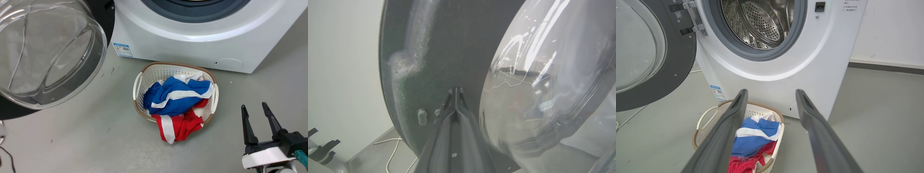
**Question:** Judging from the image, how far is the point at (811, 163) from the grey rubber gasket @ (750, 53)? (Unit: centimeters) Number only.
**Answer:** 48.0

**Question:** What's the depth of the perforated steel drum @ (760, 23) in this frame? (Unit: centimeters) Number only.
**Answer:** 73.9

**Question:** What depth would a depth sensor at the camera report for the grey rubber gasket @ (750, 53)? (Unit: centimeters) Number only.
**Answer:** 45.8

